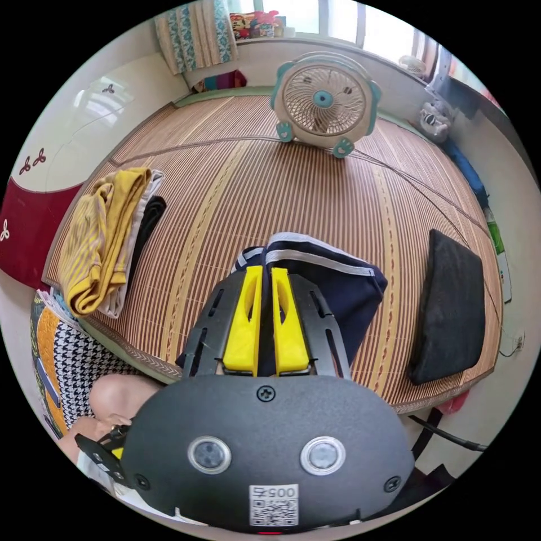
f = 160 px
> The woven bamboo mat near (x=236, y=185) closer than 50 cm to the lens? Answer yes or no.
yes
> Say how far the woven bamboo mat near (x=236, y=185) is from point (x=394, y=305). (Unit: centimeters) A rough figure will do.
about 48 cm
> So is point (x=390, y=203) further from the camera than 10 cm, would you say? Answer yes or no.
yes
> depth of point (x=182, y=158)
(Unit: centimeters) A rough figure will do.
about 43 cm
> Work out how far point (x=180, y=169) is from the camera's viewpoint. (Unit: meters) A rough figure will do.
about 0.41 m
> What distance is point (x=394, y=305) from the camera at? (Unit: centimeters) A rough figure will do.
about 28 cm
